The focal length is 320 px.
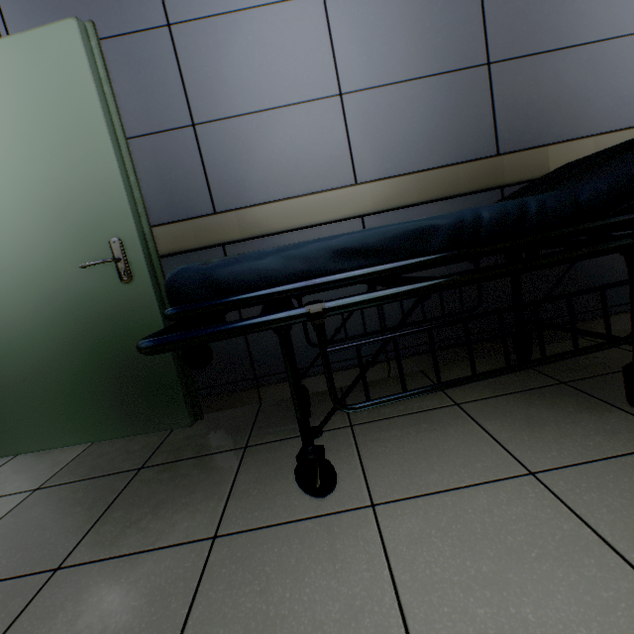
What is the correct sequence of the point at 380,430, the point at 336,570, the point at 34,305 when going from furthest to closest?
the point at 34,305, the point at 380,430, the point at 336,570

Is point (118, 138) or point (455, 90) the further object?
point (455, 90)

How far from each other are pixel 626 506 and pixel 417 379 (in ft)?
3.43

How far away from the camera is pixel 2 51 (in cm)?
147

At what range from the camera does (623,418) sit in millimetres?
1144

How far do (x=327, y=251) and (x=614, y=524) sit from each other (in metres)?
0.99

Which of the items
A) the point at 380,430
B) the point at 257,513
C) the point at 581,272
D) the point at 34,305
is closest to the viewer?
the point at 257,513

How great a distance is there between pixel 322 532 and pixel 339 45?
86.7 inches

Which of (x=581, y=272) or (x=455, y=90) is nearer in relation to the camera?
(x=455, y=90)

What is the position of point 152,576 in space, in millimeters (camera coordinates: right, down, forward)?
(-465, 730, 893)

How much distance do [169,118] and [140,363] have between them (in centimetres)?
133

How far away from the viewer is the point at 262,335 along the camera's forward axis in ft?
6.27

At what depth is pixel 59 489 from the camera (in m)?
1.44

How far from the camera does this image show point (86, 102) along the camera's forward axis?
4.88 ft

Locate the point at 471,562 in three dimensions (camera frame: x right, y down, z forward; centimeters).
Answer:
(37, 58, 75)

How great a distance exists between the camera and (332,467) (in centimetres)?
104

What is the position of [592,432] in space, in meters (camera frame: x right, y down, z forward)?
(0.96, 0.40, 1.10)

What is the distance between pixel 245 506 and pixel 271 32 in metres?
2.22

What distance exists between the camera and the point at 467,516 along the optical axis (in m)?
0.88

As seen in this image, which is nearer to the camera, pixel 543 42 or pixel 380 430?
pixel 380 430

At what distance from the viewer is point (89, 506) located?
1.27m

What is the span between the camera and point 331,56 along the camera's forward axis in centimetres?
169

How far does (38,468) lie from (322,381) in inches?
63.0
